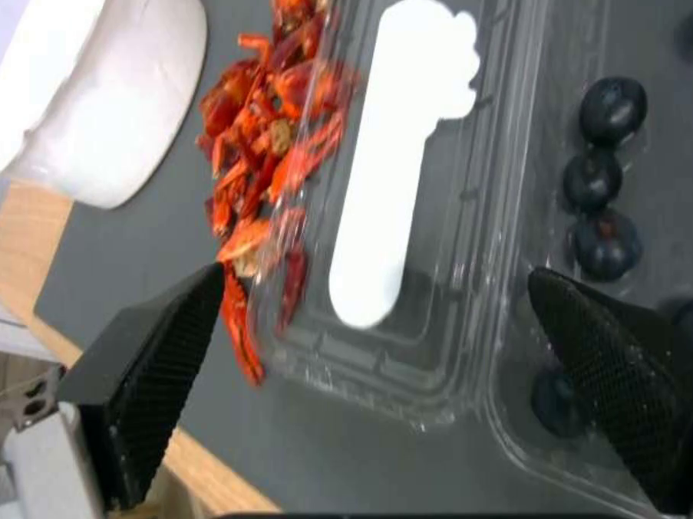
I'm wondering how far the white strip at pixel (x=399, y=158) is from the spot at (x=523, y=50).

Roughly 0.069 m.

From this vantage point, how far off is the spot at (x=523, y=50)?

Roughly 0.172 m.

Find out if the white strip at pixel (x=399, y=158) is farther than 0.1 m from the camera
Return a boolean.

True

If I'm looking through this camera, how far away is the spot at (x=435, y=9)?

Roughly 0.184 m.

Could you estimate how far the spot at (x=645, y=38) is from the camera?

Roughly 0.145 m.

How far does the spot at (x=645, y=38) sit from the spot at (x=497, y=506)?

Roughly 0.146 m.

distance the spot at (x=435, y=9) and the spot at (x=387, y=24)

Roughly 0.025 m.

